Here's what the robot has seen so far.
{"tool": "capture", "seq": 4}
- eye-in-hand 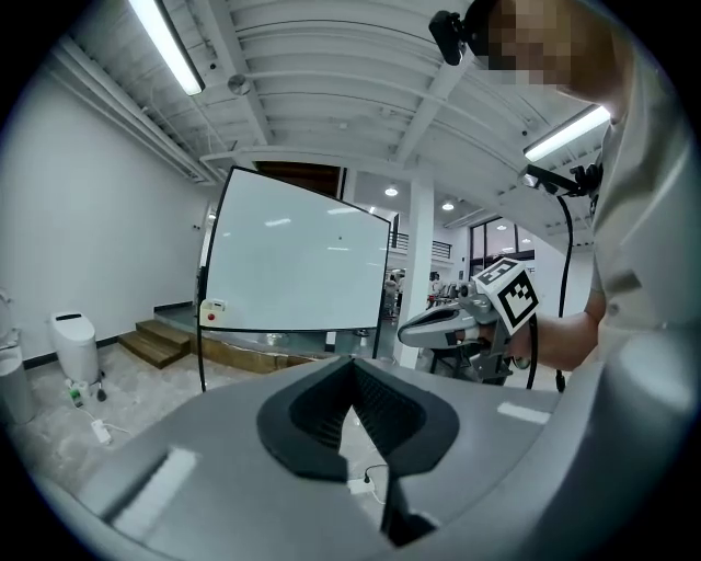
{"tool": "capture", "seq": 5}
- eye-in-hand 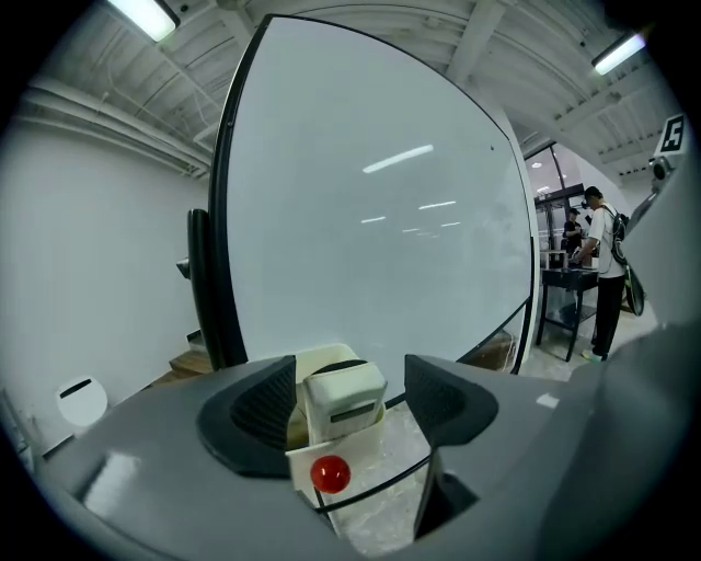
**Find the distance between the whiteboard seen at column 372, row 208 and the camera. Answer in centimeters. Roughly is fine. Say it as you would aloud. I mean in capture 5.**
Twenty-two centimetres

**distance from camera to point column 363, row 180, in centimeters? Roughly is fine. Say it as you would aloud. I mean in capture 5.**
Twenty-one centimetres

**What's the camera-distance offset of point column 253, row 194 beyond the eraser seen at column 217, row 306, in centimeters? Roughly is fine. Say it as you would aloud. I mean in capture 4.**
Fourteen centimetres

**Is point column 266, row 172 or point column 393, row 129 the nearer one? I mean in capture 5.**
Point column 266, row 172

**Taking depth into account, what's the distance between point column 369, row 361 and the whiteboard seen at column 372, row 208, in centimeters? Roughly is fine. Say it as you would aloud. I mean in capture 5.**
Twenty-two centimetres

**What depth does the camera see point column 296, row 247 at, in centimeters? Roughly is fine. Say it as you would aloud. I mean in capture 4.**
Ninety-four centimetres

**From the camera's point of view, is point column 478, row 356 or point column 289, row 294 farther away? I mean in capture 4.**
Point column 289, row 294

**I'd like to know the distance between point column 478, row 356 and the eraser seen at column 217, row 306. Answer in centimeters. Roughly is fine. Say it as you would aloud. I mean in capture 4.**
Ninety-two centimetres

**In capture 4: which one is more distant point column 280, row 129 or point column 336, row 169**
Point column 336, row 169

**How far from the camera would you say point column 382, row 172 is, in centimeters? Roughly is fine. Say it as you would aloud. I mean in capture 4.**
One hundred ninety-seven centimetres

